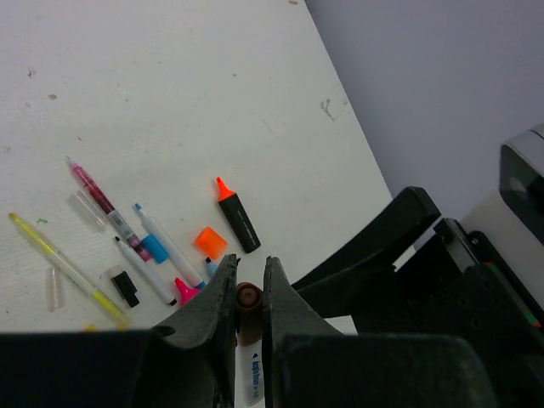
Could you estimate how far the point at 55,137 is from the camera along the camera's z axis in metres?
0.311

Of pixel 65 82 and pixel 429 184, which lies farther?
pixel 429 184

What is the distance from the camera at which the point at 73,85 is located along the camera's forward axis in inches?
13.22

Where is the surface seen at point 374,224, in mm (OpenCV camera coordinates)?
(51, 10, 176)

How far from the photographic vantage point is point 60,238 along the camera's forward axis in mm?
290

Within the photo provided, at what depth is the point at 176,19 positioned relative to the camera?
450 mm

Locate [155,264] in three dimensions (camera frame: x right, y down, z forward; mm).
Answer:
(-124, 59, 337)

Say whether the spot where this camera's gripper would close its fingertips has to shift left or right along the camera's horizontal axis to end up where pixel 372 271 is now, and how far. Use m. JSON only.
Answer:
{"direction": "right", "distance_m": 0.060}

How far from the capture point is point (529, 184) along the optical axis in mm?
125

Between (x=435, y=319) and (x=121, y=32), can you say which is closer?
(x=435, y=319)

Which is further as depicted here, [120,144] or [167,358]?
[120,144]

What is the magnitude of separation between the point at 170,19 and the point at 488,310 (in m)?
0.486

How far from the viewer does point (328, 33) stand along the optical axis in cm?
73.5

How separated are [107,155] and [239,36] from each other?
307mm

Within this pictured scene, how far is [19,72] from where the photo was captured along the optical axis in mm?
307

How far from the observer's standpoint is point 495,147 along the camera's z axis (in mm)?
585

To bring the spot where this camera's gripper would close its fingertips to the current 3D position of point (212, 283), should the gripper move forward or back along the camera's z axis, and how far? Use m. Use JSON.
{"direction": "back", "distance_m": 0.041}

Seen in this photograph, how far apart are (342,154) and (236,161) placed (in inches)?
9.68

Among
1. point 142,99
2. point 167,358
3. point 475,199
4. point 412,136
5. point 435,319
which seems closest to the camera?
point 167,358

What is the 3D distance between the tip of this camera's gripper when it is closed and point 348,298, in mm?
74

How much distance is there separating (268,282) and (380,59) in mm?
687

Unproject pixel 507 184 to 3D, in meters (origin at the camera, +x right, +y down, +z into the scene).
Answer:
(0.098, -0.010, 0.140)

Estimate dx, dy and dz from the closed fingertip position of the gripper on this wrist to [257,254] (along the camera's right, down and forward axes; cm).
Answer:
(-1.6, 3.7, 27.4)

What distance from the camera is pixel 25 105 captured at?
0.302 metres

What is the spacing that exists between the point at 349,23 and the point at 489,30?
26.8 cm

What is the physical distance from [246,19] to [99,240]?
0.432m

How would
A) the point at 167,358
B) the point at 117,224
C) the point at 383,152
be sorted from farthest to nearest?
1. the point at 383,152
2. the point at 117,224
3. the point at 167,358
